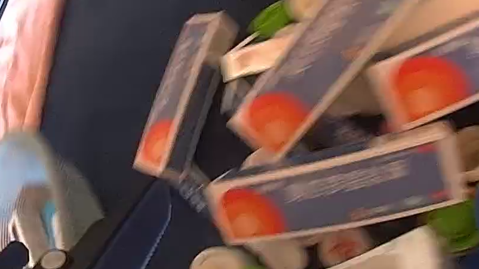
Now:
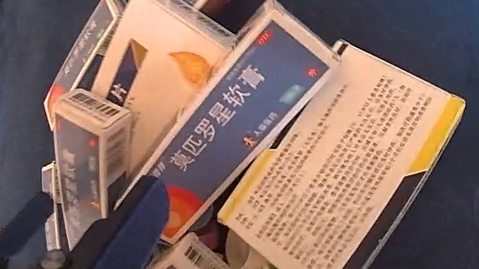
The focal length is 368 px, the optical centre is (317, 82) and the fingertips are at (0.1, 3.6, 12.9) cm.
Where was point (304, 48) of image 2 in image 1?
out of view
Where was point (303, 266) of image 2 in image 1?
out of view
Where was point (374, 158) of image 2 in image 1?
out of view
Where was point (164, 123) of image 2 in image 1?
[458, 14]
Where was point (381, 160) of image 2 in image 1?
out of view
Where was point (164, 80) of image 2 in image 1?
out of view
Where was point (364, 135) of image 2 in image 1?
out of view
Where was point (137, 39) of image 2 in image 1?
out of view
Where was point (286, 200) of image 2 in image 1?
out of view
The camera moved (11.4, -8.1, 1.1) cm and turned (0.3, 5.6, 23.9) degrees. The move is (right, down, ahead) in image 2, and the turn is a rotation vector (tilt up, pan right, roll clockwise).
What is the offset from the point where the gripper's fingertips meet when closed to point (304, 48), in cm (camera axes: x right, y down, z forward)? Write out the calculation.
Match in image 1: out of view, so can't triangulate
Estimated depth ≈ 14.7 cm
Right of the camera = (x − centre x) × depth / focal length = (304 − 317) × 14.7 / 368 = -0.5 cm
Down from the camera = (y − centre y) × depth / focal length = (48 − 82) × 14.7 / 368 = -1.4 cm
From the fingertips = (right, down, depth) − fingertips = (-0.5, -1.4, 14.7) − (0.1, 3.6, 12.9) = (-0.6, -5.0, 1.8) cm
Between the fingers? no
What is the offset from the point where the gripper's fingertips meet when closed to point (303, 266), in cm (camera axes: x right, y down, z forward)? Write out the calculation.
Match in image 1: out of view, so can't triangulate
Estimated depth ≈ 13.6 cm
Right of the camera ≈ -0.6 cm
Down from the camera ≈ 7.5 cm
From the fingertips = (right, down, depth) − fingertips = (-0.6, 7.5, 13.6) − (0.1, 3.6, 12.9) = (-0.7, 3.9, 0.7) cm
Between the fingers? no
